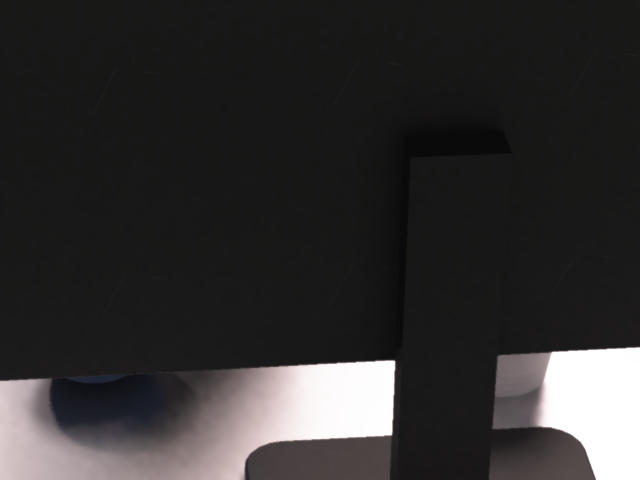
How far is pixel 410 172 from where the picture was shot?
112.1cm

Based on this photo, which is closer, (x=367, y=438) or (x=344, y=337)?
(x=344, y=337)

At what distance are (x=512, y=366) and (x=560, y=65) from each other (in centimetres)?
31.8

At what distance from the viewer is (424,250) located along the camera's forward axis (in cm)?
114.8

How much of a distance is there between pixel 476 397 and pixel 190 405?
26.1 cm

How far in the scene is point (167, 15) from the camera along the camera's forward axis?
1086mm

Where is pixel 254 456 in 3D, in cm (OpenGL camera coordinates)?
(-4.2, -13.8, -133.4)

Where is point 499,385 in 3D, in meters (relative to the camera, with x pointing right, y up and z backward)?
(0.120, -0.097, -1.403)

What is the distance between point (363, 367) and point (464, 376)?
0.246 metres

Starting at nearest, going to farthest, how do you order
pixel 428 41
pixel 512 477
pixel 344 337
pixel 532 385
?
pixel 428 41, pixel 344 337, pixel 512 477, pixel 532 385

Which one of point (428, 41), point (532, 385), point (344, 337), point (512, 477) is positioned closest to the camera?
point (428, 41)

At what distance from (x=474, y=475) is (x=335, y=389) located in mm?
200

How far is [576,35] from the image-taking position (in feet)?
3.671

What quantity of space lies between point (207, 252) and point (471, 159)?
0.158m

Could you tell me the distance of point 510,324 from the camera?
1213mm

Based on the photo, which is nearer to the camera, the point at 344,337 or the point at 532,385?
the point at 344,337

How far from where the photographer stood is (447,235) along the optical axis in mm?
1145

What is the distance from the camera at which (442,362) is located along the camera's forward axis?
1189 millimetres

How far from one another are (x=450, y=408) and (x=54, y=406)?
0.313 meters

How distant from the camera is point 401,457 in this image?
1.222 meters

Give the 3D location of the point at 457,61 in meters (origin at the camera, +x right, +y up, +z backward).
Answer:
(0.073, 0.095, -1.119)

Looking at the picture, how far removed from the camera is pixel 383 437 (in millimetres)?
1353

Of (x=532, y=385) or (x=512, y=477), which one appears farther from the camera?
(x=532, y=385)
